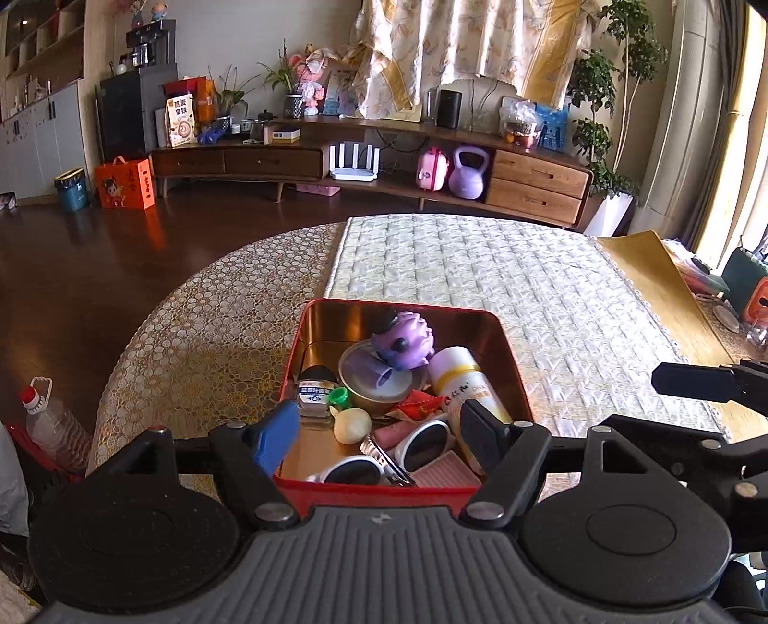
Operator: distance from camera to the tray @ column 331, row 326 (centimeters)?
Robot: 33.5 centimetres
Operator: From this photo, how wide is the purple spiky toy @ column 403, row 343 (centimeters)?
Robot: 4.7 centimetres
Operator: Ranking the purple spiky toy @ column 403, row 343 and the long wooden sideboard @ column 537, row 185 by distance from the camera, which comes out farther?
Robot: The long wooden sideboard
